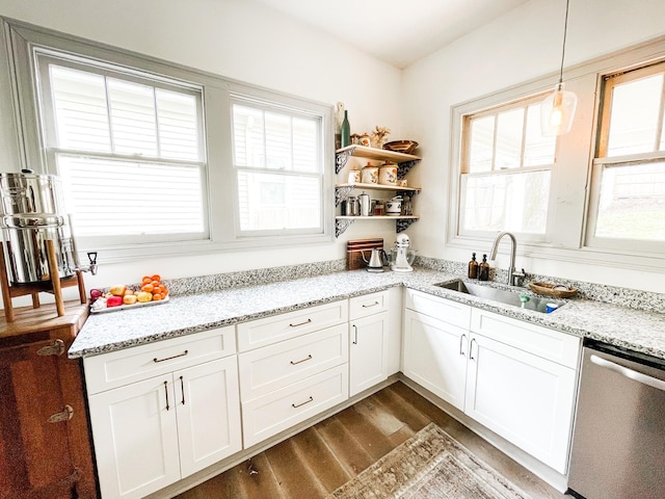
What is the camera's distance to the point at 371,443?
64.7 inches

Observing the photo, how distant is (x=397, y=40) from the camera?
220cm

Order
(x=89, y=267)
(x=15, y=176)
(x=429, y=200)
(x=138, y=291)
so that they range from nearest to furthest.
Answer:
(x=15, y=176)
(x=89, y=267)
(x=138, y=291)
(x=429, y=200)

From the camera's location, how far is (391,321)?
2.06m

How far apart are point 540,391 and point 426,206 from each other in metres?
1.64

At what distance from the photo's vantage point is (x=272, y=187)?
2094 mm

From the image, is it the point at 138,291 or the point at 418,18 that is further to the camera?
the point at 418,18

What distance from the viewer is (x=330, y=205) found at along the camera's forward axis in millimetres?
2301

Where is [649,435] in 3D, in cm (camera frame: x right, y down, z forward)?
(126, 74, 107)

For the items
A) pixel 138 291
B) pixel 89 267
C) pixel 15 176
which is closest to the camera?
pixel 15 176

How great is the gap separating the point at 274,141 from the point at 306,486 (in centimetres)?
218

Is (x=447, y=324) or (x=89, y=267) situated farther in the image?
(x=447, y=324)

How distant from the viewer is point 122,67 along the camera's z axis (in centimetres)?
148

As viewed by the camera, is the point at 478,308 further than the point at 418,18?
No

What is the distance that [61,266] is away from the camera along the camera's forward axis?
4.13 ft

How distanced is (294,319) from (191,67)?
1.66 metres

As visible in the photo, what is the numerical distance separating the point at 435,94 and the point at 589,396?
7.74 feet

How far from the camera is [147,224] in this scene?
1.66 meters

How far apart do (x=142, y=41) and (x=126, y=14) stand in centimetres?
13

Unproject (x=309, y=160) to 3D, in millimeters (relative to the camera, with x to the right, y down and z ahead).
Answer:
(-196, -743, 2246)

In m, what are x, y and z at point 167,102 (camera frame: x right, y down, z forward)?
(-1.02, -0.91, 1.67)

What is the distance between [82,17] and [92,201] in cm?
92

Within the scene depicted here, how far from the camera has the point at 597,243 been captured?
1.64m
